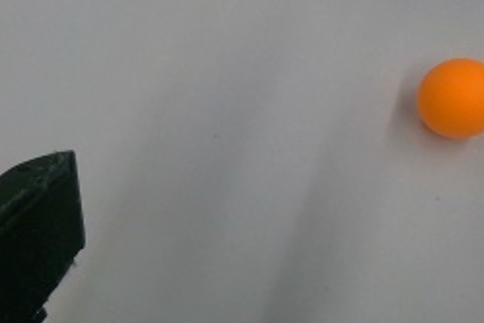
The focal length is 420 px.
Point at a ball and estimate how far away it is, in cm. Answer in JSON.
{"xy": [461, 96], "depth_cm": 20.1}
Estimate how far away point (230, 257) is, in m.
0.23
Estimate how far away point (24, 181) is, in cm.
7.4
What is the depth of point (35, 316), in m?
0.07
